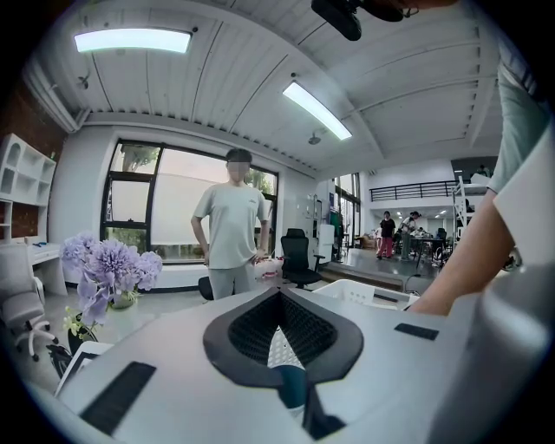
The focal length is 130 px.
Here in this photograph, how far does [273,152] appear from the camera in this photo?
273.7 centimetres

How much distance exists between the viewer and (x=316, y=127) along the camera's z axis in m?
1.929

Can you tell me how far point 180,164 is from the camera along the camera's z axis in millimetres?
2018

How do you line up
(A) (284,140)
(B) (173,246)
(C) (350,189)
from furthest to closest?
(C) (350,189), (A) (284,140), (B) (173,246)

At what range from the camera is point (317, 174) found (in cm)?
365.3

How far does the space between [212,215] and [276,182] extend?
2586 mm

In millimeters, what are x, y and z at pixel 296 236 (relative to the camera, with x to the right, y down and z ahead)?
(340, 211, 2305)

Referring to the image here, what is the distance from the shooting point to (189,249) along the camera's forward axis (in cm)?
217.1

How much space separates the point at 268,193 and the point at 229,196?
2305 millimetres

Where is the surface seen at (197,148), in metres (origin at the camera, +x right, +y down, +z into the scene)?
(-1.537, -1.466, 2.096)

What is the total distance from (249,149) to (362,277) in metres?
3.603

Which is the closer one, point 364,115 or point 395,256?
point 364,115

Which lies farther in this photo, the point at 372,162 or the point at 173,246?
the point at 372,162

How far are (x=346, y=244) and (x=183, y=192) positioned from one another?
5.622 meters

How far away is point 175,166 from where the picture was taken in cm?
196.1

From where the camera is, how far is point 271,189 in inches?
127.31

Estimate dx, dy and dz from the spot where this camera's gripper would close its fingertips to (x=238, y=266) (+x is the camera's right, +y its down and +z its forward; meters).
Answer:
(-0.308, 0.273, 0.853)

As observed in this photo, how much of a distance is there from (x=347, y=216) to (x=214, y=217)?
5.377 metres

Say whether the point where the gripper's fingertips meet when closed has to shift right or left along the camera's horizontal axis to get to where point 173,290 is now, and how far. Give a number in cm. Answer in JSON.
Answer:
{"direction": "left", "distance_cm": 173.7}

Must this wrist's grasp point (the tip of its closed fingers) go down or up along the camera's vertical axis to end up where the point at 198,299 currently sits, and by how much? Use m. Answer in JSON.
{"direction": "down", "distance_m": 1.123}

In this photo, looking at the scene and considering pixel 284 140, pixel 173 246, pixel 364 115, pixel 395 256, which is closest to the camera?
pixel 364 115

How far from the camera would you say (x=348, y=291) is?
0.945 ft

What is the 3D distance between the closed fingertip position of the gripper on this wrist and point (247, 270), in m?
0.998

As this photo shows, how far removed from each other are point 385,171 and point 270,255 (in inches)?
234.28

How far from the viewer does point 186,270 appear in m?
1.883

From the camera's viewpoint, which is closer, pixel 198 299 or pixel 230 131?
pixel 198 299

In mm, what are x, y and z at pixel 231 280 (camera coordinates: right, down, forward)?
(-369, 452, 977)
